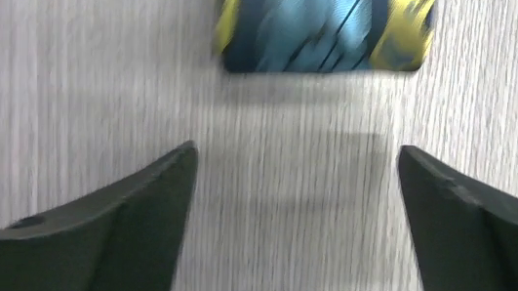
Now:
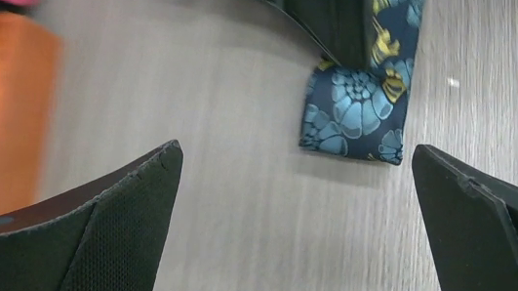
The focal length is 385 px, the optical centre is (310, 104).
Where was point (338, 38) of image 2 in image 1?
out of view
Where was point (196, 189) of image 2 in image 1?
[43, 130]
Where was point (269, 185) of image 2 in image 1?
[189, 114]
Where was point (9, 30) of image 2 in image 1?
out of view
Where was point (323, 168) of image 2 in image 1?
[286, 80]
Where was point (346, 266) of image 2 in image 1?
[329, 234]
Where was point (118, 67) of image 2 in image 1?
out of view
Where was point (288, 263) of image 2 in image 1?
[233, 240]
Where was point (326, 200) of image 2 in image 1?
[293, 135]
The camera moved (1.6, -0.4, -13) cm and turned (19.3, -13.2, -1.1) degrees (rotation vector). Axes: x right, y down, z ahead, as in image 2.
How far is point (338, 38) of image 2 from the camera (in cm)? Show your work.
Same point in image 1: out of view, so can't triangulate
Estimated depth: about 26.5 cm
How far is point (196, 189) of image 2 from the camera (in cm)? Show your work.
Same point in image 1: (43, 130)
Lens distortion: small
Corrected for the turn = (43, 130) rotated by (-19.3, 13.2, 1.1) degrees = (143, 253)
Shift in y = 253 - 189 = 64 px
Pixels from centre = 253 - 104 = 149 px
Depth = (focal length * move down - pixels from centre * move ahead) / shift = (385 * (-0.4) - 149 * (-13)) / 64 = (-154 - (-1937)) / 64 = 1783 / 64 = 27.9 cm
